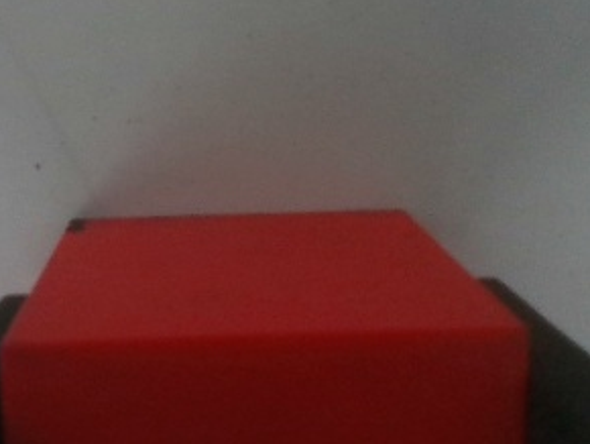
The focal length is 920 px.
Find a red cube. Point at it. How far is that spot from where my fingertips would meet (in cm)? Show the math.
Where the fingertips would meet: at (262, 352), depth ≈ 11.9 cm
Red cube: at (253, 353), depth ≈ 9.1 cm
Ahead = object depth - fingertip depth = 9.1 - 11.9 = -2.8 cm
Right of the fingertips ≈ -0.2 cm
Down from the fingertips ≈ -0.7 cm
Straight-line distance = sqrt(ahead^2 + right^2 + down^2) = sqrt((-2.8)^2 + (-0.2)^2 + (-0.7)^2) = 2.9 cm
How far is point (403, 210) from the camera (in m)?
0.135
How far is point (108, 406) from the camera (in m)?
0.091
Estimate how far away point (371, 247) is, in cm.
11.9
